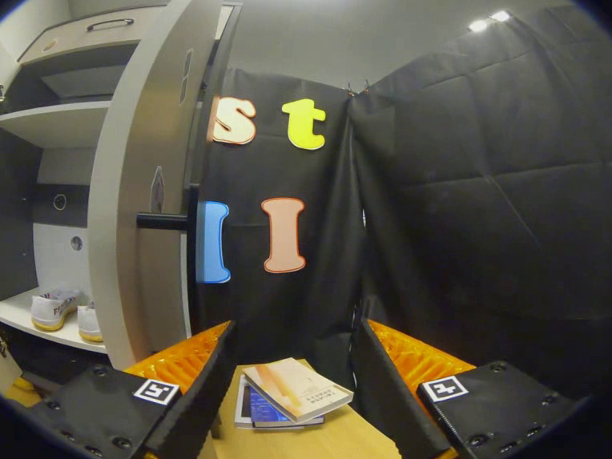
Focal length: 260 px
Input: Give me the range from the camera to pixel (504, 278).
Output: ~0.48 meters
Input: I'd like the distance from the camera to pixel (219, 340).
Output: ~0.12 meters
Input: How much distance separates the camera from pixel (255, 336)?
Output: ~0.93 meters
